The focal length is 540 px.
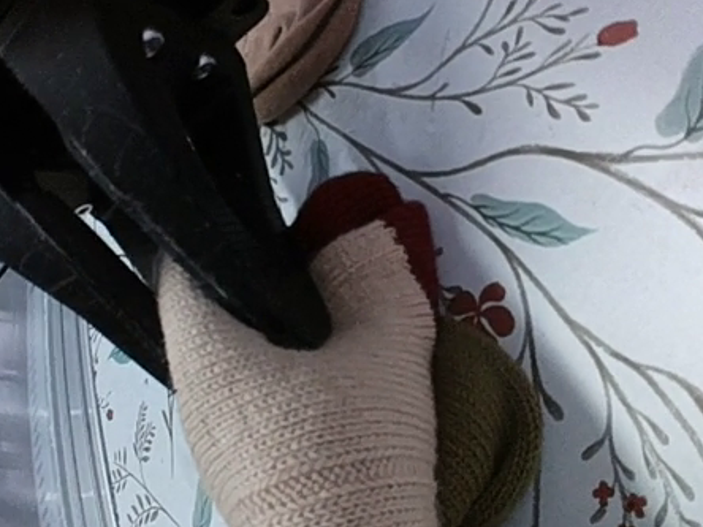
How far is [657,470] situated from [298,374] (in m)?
0.061

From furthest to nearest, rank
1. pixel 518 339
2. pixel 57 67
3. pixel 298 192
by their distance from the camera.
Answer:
pixel 298 192 → pixel 518 339 → pixel 57 67

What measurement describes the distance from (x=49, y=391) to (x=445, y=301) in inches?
11.64

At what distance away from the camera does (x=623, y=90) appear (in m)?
0.094

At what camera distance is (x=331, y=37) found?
15.7cm

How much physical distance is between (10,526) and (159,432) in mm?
316

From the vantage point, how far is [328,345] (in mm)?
89

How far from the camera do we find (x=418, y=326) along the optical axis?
0.324 feet

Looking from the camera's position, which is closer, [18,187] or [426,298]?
[18,187]

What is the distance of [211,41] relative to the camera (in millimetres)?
111

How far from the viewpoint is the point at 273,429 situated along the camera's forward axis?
7.3 cm

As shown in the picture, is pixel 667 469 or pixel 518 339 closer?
pixel 667 469

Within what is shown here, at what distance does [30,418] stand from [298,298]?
0.349 m

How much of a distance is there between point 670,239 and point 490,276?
0.038 metres

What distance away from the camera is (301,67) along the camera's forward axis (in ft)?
0.527

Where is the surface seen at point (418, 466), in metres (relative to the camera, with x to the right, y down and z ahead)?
(0.010, 0.030, 0.076)

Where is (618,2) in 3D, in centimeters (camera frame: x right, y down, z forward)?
(5.8, -5.6, 9.7)

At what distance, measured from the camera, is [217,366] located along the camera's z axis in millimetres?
81

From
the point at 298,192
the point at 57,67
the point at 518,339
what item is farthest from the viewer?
the point at 298,192

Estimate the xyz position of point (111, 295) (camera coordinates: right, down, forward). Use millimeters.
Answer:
(-42, 6, 89)

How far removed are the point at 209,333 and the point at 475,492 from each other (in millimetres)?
53

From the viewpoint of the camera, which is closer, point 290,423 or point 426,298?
point 290,423

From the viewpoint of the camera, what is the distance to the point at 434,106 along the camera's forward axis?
12.9 centimetres
